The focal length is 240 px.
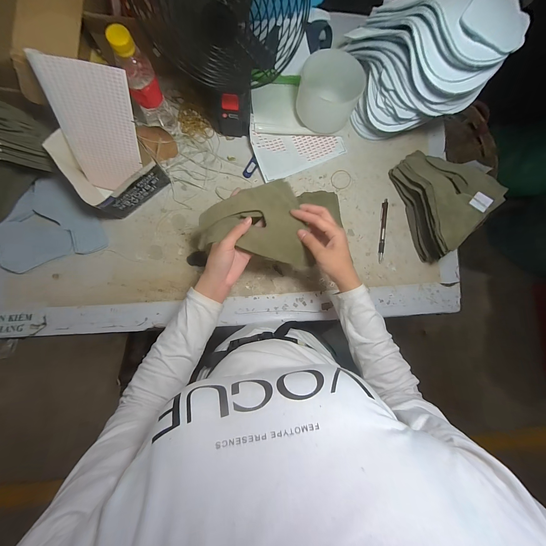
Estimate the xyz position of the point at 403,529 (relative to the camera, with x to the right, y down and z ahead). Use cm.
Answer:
(7.4, 14.6, 13.4)

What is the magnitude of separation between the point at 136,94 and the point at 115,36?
0.07m

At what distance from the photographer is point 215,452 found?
0.18 m

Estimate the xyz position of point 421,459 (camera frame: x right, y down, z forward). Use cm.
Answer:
(10.8, 13.6, 17.2)

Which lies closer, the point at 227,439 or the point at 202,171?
the point at 227,439

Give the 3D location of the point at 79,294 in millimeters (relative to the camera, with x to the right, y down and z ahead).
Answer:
(-393, 43, 479)

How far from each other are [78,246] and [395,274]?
0.68 meters

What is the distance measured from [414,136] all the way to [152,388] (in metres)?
0.74

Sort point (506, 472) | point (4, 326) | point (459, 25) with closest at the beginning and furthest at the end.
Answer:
point (506, 472), point (459, 25), point (4, 326)

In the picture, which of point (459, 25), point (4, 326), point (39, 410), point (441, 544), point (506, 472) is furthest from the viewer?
point (39, 410)

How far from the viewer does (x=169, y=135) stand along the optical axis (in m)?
0.49

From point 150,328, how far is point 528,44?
2.13 meters

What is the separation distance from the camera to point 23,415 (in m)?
1.40

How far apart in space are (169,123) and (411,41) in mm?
460

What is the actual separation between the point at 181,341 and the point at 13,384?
68.28 inches

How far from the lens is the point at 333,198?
1.653 feet

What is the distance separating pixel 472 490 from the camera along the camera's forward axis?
0.512ft

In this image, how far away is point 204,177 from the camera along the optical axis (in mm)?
511

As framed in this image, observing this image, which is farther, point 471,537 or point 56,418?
point 56,418

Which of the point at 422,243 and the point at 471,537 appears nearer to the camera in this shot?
the point at 471,537

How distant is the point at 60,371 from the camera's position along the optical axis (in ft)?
4.87

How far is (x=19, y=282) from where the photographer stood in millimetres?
463

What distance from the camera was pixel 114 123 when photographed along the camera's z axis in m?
0.39
